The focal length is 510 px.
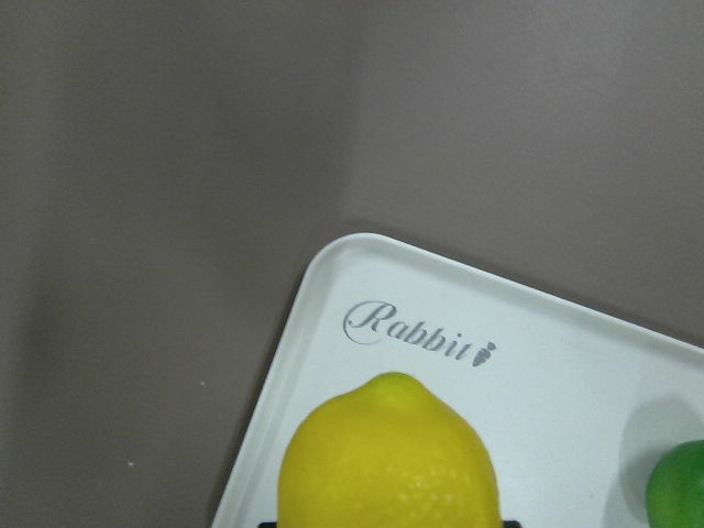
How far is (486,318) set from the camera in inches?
11.51

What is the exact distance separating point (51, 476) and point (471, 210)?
0.287m

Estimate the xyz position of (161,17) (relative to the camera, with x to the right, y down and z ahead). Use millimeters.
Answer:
(-106, -139, 283)

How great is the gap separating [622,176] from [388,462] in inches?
9.47

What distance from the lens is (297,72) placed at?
0.937ft

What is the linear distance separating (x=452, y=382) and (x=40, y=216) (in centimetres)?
25.1

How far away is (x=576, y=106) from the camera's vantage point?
0.290 m

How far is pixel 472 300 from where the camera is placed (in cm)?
29.2

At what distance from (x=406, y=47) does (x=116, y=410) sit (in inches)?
10.41

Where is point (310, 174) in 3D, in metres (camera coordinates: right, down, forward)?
(-0.024, -0.052, 0.289)

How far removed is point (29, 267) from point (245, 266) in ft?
0.400

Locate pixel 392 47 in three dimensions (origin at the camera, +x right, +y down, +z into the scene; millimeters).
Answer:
(22, -123, 287)

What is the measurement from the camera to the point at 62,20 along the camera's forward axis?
0.281 m

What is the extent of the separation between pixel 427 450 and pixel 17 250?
0.266 meters

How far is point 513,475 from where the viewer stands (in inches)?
11.59

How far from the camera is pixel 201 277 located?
0.954 ft

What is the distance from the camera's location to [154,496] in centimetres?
29.7

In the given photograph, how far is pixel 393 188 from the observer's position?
11.43 inches
